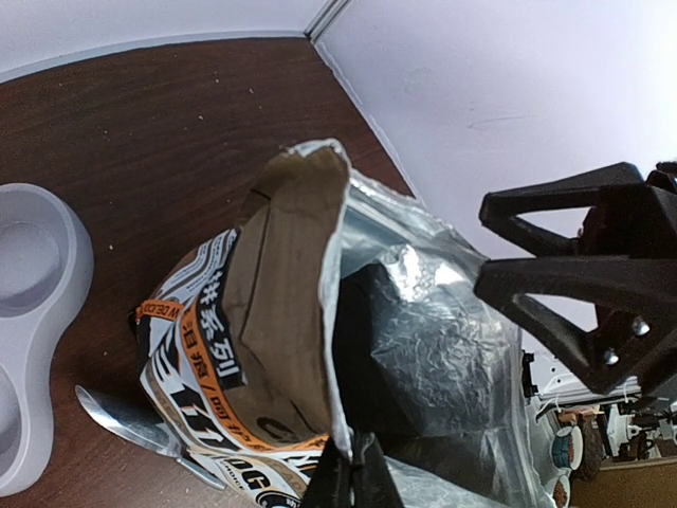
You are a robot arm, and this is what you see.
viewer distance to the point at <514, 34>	47 cm
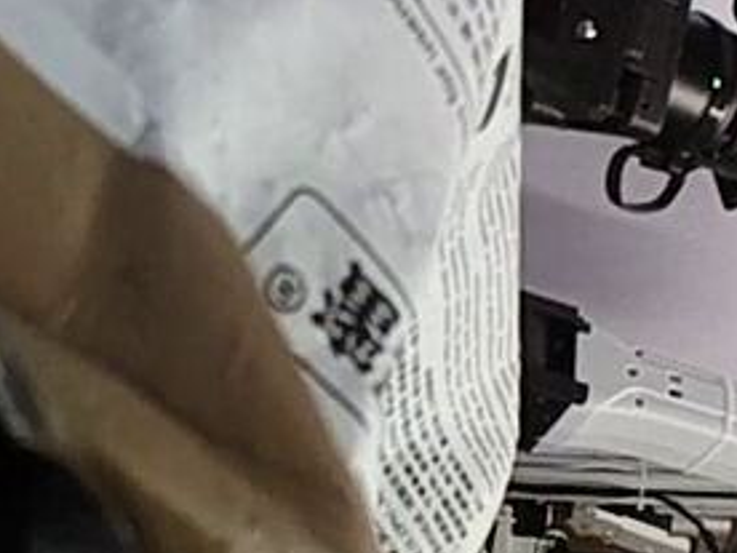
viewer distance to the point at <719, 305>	71 cm
